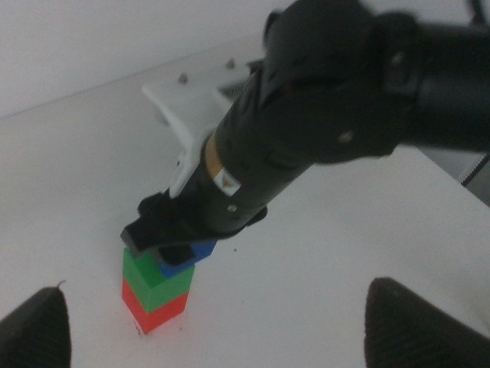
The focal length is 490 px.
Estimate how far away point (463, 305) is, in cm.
58.4
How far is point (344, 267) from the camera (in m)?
0.59
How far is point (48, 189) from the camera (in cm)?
61.9
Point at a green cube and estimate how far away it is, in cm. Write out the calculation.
Location: (156, 289)
Opposite edges: (124, 277), (186, 292)
Span in pixels = sqrt((186 - 124)**2 + (292 - 277)**2) = 64 px
Real span ~ 6.3 cm
Depth = focal length * real span / span in pixels = 490 * 6.3 / 64 = 48.2 cm
